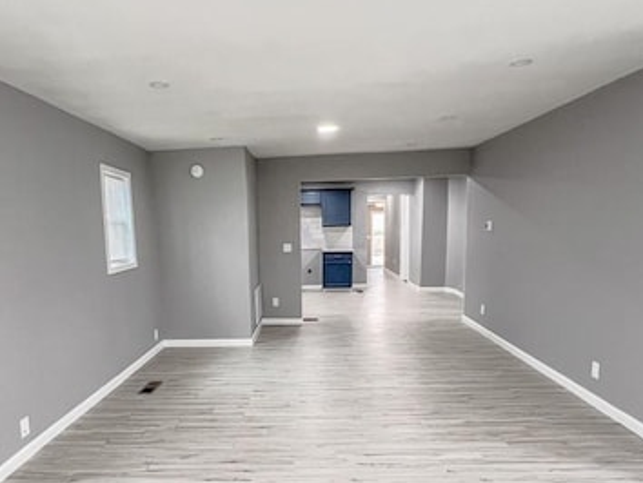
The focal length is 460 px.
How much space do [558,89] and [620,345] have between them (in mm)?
1902

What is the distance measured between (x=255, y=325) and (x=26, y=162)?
361cm

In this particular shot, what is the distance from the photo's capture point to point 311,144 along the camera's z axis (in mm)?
5593

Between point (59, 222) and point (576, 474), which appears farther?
point (59, 222)

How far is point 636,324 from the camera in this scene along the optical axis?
10.7 feet

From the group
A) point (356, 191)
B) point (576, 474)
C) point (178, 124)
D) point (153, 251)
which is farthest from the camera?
point (356, 191)

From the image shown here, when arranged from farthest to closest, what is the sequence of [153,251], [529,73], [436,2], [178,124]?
[153,251] → [178,124] → [529,73] → [436,2]

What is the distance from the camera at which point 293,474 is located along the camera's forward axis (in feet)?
8.48

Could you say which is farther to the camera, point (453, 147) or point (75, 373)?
point (453, 147)

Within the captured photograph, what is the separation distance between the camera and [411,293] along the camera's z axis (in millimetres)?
9643

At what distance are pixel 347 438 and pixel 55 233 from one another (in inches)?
101

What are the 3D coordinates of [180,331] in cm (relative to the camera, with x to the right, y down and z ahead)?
(-178, 115, 543)

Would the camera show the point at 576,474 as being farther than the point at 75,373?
No

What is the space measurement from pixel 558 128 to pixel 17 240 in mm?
4363

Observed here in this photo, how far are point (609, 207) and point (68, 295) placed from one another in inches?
160

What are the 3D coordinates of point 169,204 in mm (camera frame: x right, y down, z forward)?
(-1834, -402, 5360)

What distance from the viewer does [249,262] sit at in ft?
18.3

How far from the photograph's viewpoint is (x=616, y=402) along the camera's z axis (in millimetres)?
3434

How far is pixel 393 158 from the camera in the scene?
660 centimetres

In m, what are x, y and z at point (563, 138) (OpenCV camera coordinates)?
(2.01, -0.82, 4.27)

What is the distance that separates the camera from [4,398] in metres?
2.47

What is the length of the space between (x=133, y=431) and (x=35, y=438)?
2.11 feet

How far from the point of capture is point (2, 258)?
2558 millimetres
